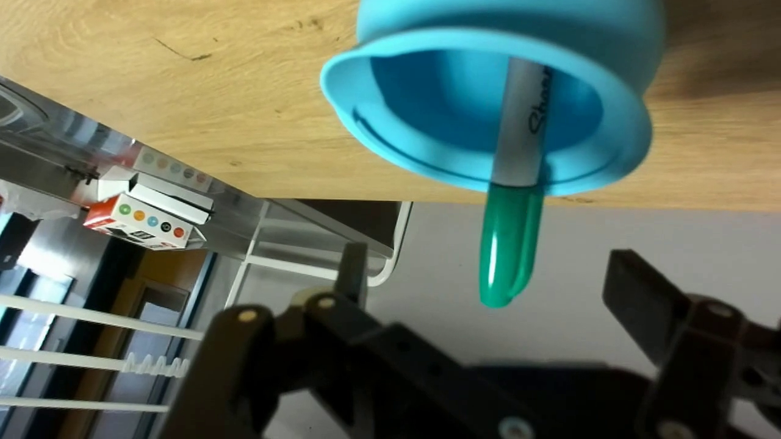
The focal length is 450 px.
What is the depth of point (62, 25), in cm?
31.2
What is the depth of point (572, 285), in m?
0.689
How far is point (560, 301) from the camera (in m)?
0.692
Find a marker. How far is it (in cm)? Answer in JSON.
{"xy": [516, 194], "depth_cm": 15.6}
